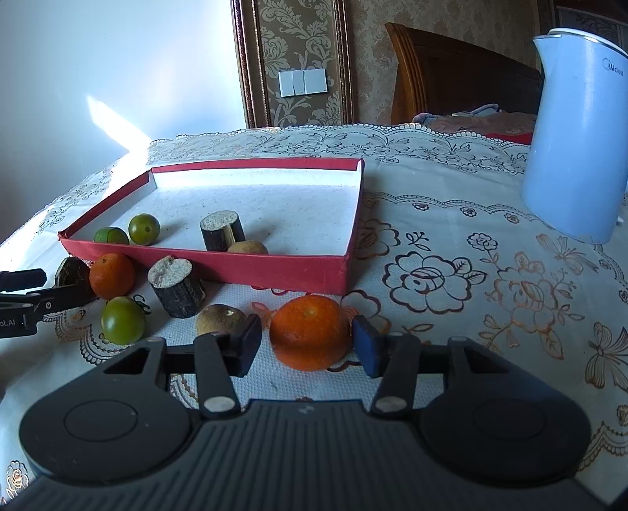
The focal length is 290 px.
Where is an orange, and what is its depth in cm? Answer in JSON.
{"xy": [310, 337], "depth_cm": 13.9}
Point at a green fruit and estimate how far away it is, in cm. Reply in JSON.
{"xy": [123, 320], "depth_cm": 16.2}
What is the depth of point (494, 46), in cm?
121.2
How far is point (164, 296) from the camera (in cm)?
18.1
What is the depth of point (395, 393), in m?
0.06
